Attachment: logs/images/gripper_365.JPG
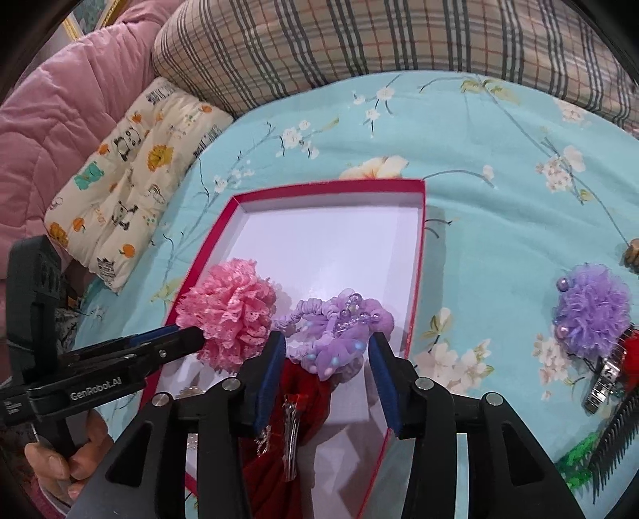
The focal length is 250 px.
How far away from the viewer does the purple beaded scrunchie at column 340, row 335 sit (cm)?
About 14.2 cm from the camera.

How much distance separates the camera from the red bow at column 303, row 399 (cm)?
About 13.2 cm.

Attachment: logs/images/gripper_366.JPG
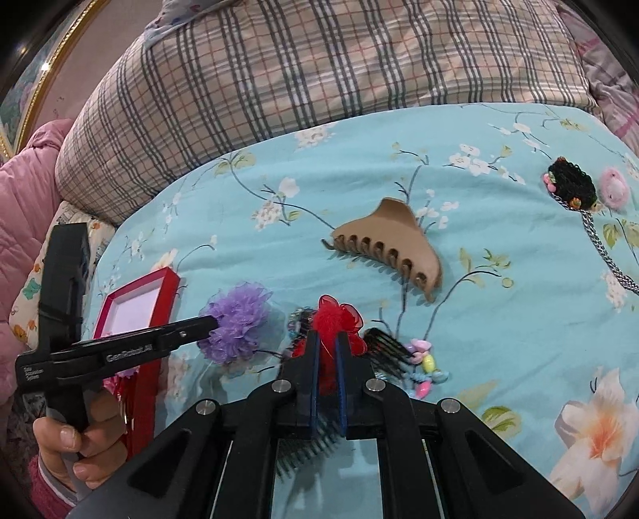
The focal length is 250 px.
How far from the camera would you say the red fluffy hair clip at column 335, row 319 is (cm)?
I'd say 12.4 cm.

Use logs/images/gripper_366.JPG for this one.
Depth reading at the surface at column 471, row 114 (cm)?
25.2 cm from the camera.

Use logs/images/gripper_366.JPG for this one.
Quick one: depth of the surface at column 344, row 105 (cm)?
It's roughly 32.5 cm from the lens.

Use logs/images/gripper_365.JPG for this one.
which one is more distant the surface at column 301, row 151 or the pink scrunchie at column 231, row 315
the surface at column 301, row 151

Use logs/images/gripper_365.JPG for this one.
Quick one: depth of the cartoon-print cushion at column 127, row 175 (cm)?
Roughly 34.1 cm from the viewpoint.

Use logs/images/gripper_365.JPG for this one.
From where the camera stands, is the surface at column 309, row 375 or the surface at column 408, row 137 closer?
The surface at column 309, row 375 is closest.

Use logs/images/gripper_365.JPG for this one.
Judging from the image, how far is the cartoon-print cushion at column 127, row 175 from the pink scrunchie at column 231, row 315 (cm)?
Somewhere around 42.8 cm.

